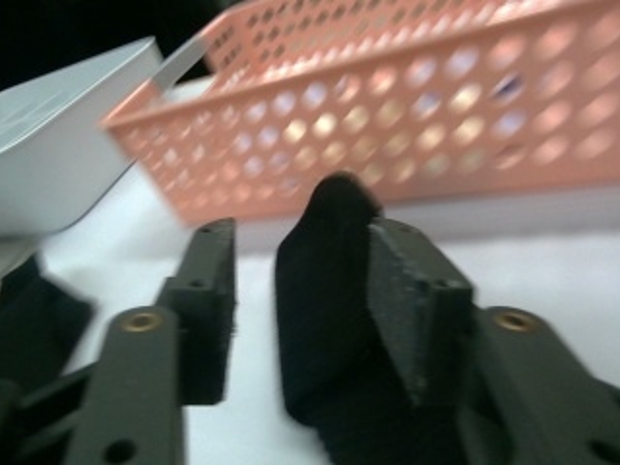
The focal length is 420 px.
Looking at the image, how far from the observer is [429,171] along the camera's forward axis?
20.2cm

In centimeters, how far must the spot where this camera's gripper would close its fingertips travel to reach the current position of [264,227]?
13.5

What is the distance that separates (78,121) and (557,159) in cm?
33.3

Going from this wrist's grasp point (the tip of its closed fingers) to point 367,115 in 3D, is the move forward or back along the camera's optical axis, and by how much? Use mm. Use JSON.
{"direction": "forward", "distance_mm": 75}

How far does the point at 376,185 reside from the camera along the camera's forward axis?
21.5cm

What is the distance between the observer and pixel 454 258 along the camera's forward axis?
0.185 m

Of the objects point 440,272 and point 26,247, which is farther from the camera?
point 26,247

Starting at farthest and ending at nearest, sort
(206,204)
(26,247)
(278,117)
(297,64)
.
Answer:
(297,64) → (26,247) → (206,204) → (278,117)

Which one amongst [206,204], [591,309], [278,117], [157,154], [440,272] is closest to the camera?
[440,272]

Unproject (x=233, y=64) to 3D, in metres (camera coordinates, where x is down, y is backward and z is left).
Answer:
(-0.146, -0.361, 0.067)

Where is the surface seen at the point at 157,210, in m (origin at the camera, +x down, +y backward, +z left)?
(-0.017, -0.306, 0.114)

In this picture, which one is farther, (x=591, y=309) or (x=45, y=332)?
(x=45, y=332)

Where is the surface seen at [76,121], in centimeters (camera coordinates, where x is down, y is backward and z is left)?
(-9.2, -32.8, 19.2)

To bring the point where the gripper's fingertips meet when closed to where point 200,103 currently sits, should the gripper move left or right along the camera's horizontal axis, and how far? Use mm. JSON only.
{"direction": "left", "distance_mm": 51}

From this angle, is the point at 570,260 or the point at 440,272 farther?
the point at 570,260

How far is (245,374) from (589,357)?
0.119 m

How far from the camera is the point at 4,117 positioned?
53.5 cm

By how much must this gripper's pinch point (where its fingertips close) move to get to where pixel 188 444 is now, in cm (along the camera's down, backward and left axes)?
(7.4, -4.2, 4.4)

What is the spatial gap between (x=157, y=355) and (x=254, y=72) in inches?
14.63

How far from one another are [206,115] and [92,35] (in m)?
1.517

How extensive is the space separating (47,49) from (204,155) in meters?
1.478

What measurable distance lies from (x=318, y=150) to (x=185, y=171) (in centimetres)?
8.2

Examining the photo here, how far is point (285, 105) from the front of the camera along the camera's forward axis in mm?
193

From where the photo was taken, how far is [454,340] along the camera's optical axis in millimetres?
71

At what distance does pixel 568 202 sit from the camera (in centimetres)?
18.9

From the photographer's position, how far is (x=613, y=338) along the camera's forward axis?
14.1 centimetres

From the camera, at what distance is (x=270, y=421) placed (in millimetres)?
153
